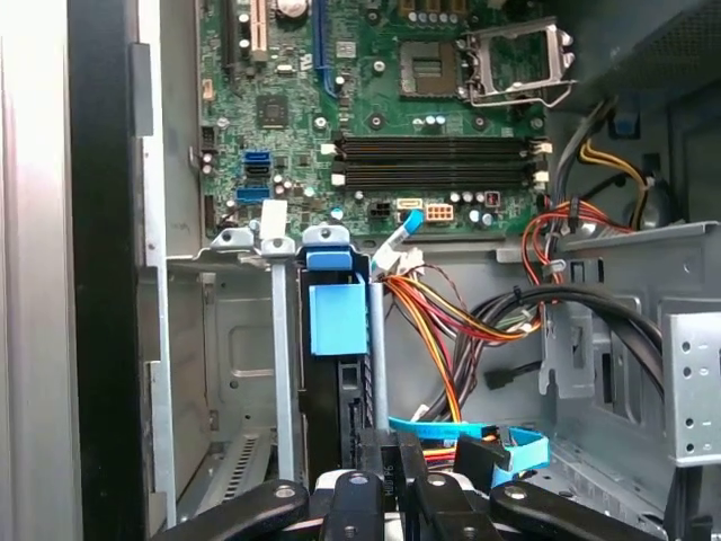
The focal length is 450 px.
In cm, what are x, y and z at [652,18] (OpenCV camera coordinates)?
(15.3, -13.5, 23.1)

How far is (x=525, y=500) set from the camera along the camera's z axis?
0.327 feet

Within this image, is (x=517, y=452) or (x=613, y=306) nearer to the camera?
(x=517, y=452)

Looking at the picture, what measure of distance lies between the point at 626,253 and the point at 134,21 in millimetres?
255

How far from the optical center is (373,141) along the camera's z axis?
0.30 meters

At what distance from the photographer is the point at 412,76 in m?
0.31

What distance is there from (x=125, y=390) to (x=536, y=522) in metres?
0.12

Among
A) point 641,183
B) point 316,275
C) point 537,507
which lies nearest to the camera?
point 537,507

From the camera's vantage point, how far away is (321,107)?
1.008ft

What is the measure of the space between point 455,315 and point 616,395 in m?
0.15

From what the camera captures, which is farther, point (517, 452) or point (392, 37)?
point (392, 37)

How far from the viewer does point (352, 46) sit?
310mm

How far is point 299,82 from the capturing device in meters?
0.31

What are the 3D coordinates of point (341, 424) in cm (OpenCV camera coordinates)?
(-0.7, 5.6, 17.0)

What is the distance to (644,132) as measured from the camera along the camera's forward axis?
13.45 inches

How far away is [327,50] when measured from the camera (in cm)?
30.7

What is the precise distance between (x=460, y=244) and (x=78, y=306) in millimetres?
249

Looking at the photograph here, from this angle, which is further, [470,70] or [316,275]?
[470,70]

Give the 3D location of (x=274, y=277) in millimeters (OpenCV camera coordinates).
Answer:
(-32, 0, 168)

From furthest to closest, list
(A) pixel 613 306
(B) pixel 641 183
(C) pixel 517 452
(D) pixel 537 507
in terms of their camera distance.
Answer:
1. (B) pixel 641 183
2. (A) pixel 613 306
3. (C) pixel 517 452
4. (D) pixel 537 507

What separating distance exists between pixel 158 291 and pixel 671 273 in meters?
0.23

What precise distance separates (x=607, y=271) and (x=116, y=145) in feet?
0.85

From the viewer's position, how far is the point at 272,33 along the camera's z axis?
0.999ft
